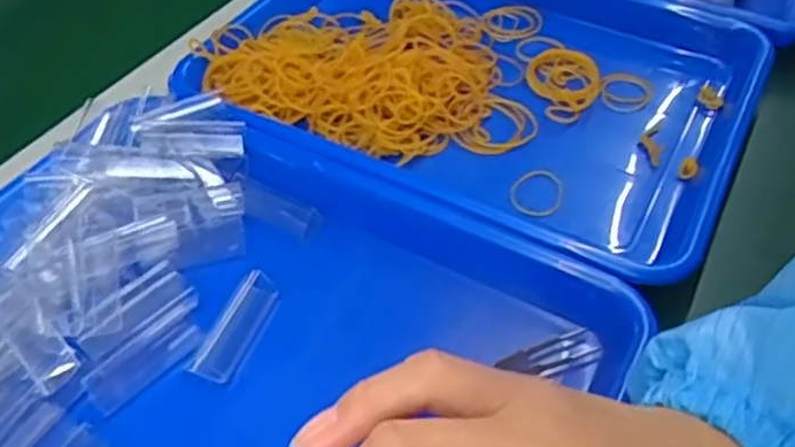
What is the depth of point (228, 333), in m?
0.360
